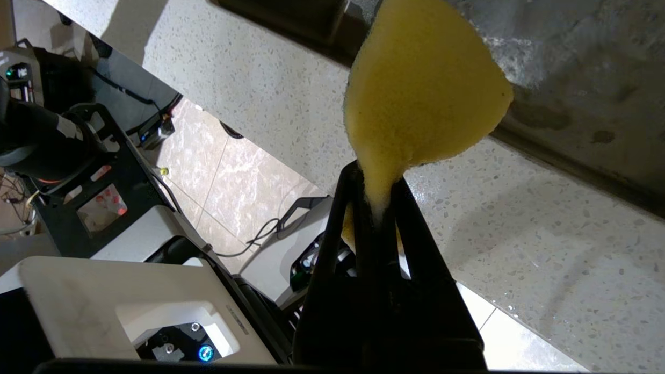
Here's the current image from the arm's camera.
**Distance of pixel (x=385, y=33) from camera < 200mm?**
yes

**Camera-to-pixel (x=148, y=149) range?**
1778mm

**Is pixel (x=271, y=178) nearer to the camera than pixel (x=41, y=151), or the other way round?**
pixel (x=41, y=151)

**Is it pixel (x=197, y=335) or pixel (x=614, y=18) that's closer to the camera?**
pixel (x=614, y=18)

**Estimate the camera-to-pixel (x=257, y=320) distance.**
431mm

